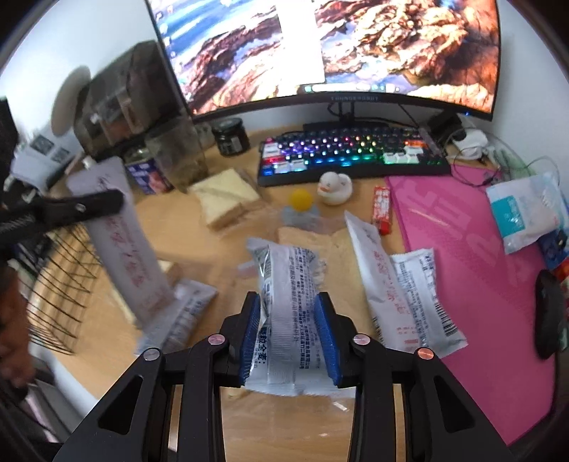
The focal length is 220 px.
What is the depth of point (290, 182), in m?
0.32
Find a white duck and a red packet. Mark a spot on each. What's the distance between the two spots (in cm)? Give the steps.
White duck: at (334, 189), depth ≈ 25.8 cm
Red packet: at (382, 194), depth ≈ 26.2 cm
Difference across the image ≈ 6.7 cm
Depth difference = 26.2 - 25.8 = 0.4 cm
Straight-line distance = sqrt(difference across the image^2 + depth difference^2) = sqrt(6.7^2 + 0.4^2) = 6.7 cm
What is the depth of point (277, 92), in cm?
27.7
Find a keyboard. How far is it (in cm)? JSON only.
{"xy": [376, 151], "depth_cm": 29.3}
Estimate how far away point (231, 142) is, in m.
0.39
